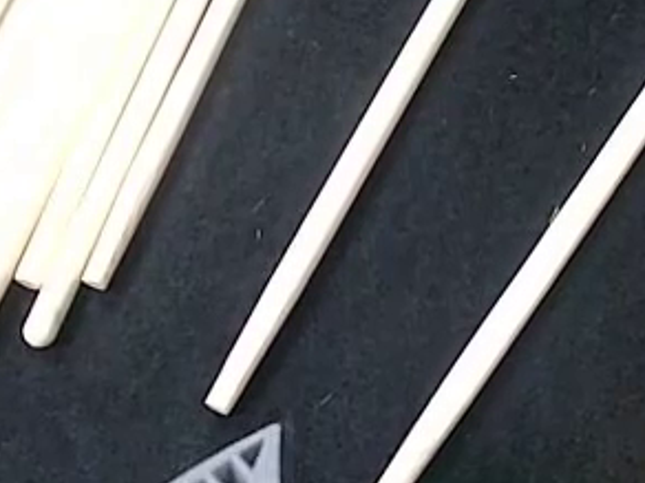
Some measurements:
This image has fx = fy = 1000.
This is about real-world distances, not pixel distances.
The distance from the point at x=480, y=453 to the point at x=252, y=129 is 7.3 centimeters.
Looking through the camera, the point at x=586, y=243 is about 17.2 centimeters away.
From the camera's viewpoint, the closer of the point at x=378, y=9 and the point at x=480, y=453 is the point at x=480, y=453.
